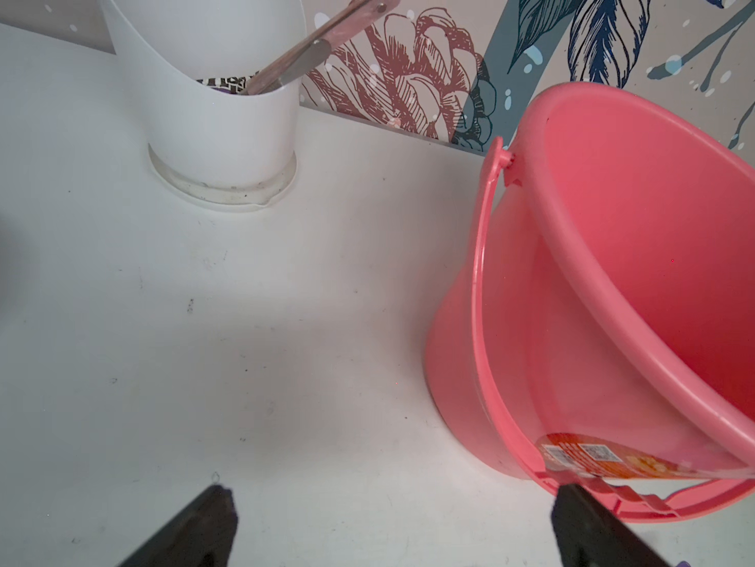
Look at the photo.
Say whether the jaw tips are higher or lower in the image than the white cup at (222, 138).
Lower.

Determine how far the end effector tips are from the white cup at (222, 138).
About 23.7 cm.

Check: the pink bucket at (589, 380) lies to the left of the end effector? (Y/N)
N.

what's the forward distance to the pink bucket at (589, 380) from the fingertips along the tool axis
About 4.7 cm.

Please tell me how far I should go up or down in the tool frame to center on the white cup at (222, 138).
Up: 7.4 cm.

